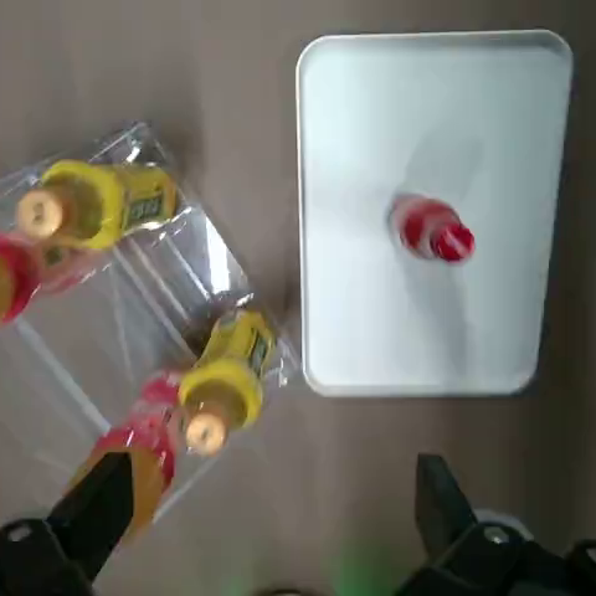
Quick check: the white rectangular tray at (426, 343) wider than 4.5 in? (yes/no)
yes
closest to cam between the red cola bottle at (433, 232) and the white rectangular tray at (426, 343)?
the red cola bottle
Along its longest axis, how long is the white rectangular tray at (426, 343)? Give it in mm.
393 mm
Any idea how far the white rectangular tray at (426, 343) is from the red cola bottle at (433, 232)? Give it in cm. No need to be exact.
22 cm
